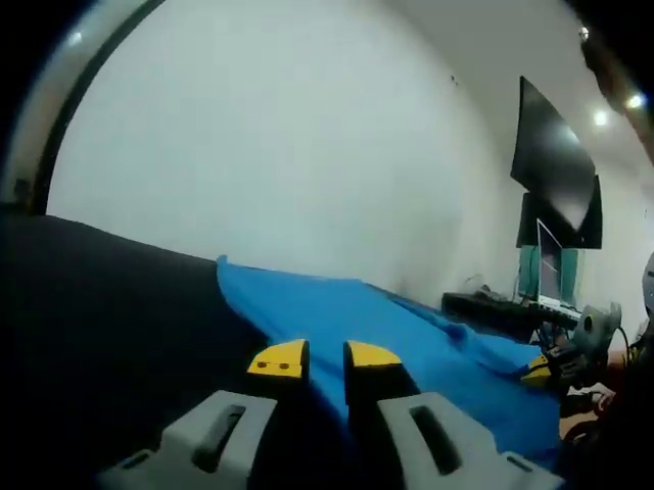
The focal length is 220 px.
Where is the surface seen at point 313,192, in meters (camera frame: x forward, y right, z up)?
(0.656, -0.058, 0.165)

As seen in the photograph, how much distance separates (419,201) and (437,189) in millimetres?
181

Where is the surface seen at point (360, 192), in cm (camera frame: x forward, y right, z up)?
(75.0, 10.0, 19.0)

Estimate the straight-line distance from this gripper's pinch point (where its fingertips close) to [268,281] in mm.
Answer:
345

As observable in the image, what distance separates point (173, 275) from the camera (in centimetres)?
28.9

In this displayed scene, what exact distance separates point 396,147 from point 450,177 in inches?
18.54

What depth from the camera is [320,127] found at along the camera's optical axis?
0.627m

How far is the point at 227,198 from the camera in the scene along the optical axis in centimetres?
52.2

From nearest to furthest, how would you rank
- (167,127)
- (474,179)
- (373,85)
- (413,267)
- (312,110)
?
1. (167,127)
2. (312,110)
3. (373,85)
4. (413,267)
5. (474,179)

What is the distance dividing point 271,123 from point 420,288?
1.009m

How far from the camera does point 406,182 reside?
86.9 cm

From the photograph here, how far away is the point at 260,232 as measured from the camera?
1.926 ft

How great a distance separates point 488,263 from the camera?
159.9 centimetres

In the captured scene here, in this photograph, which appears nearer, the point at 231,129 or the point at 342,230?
the point at 231,129

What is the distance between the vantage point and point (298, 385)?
0.229 ft

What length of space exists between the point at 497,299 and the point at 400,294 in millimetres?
898

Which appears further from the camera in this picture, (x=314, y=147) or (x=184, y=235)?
(x=314, y=147)

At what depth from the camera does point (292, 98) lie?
22.00 inches

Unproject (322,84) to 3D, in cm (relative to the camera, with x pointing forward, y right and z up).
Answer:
(59.8, -3.3, 56.0)

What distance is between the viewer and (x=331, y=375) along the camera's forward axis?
15.4cm

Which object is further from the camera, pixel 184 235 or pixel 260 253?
pixel 260 253

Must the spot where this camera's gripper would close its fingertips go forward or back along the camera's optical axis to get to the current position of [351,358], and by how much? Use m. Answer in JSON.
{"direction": "back", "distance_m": 0.032}

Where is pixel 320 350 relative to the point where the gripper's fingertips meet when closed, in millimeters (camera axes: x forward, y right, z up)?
(68, -9, -51)

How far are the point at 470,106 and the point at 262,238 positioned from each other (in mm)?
1775

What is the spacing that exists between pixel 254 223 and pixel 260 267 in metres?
0.130

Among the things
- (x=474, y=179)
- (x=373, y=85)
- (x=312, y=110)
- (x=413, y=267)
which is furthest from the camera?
(x=474, y=179)

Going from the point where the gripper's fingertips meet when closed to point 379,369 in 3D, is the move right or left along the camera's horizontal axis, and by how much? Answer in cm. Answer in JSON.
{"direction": "right", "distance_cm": 2.3}
